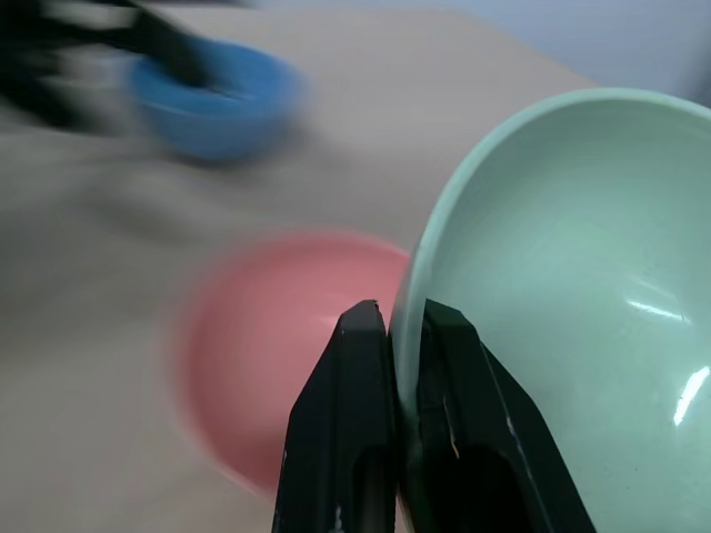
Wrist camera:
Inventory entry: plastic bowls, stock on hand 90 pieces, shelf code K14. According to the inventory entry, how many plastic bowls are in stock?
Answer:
The entry lists 90 pieces in stock.
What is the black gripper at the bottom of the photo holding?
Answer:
The rim of a pale green bowl
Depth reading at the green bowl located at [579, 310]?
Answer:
about 129 millimetres
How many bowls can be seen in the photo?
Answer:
There are three bowls in the photo.
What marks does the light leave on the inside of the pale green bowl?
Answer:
It leaves bright white streaks of reflection on the smooth, glossy surface.
